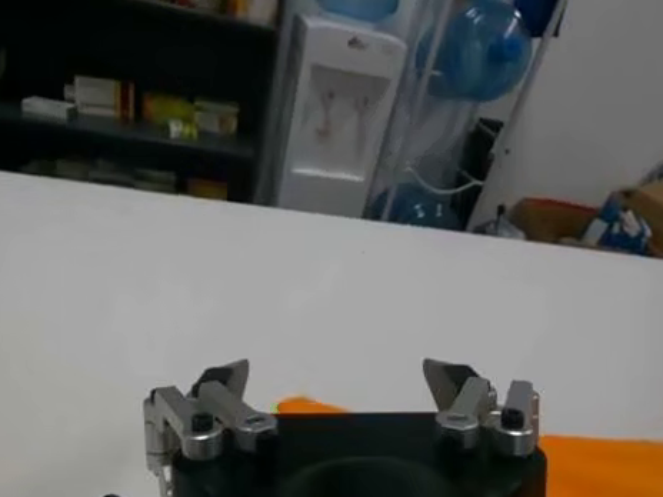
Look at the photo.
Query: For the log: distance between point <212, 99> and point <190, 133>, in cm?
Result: 22.4 cm.
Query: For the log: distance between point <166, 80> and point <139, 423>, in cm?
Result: 161.4 cm.
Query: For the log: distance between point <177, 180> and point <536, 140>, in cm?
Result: 147.5 cm.
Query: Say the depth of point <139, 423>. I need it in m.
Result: 0.228 m.
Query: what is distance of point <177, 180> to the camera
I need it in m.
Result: 1.763 m.
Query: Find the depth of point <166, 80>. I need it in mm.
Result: 1618 mm.
